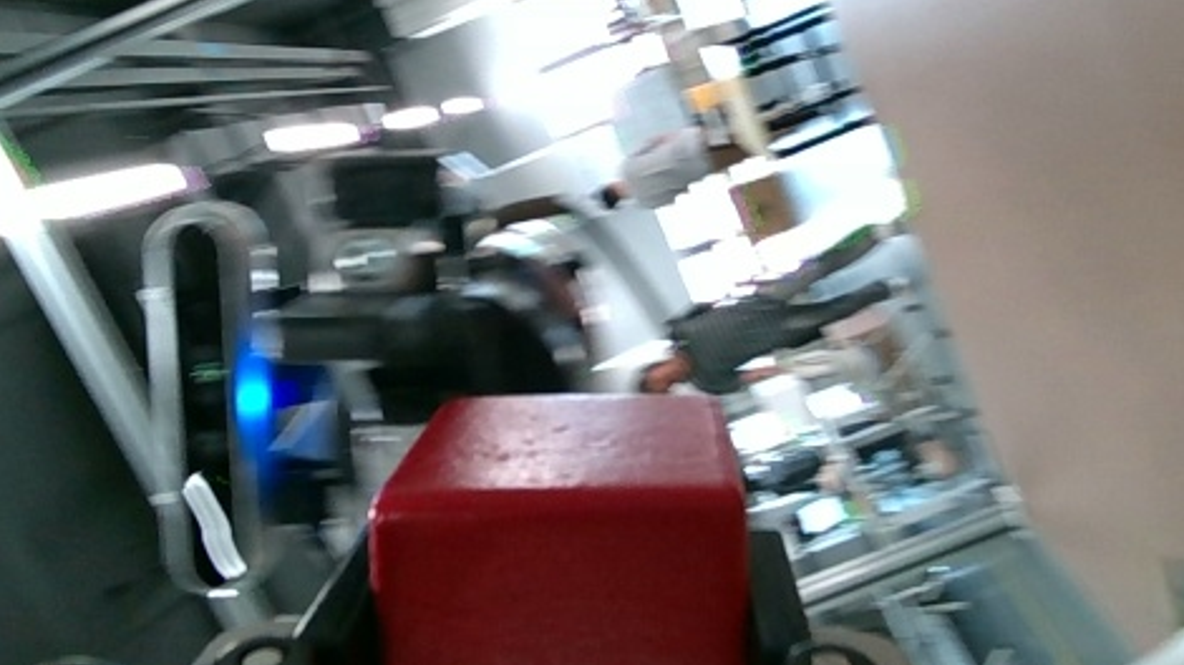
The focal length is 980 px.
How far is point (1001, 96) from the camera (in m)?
0.83
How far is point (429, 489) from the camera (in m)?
0.13
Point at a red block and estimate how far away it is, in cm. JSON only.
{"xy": [557, 535], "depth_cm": 12.8}
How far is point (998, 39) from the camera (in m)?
0.79
